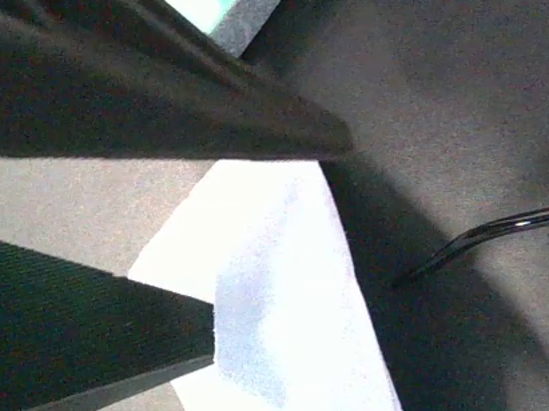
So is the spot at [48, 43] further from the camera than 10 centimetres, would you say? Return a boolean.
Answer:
false
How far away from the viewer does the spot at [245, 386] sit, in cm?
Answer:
12.1 centimetres
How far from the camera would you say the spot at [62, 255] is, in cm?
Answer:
24.1 centimetres
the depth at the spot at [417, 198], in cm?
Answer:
14.6 centimetres
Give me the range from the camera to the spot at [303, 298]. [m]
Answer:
0.123 metres
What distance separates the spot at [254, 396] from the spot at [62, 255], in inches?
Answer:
5.9 inches
